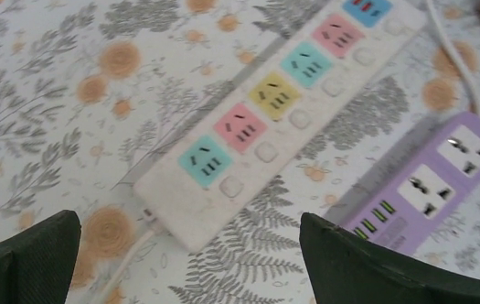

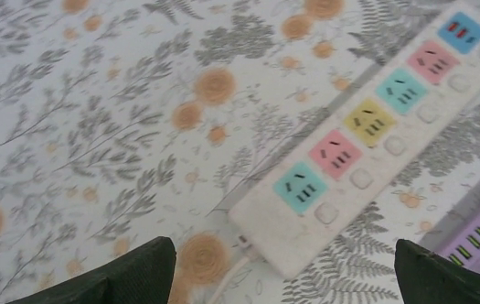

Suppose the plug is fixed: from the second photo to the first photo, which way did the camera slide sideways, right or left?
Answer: Right
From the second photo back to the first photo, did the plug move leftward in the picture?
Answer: Yes
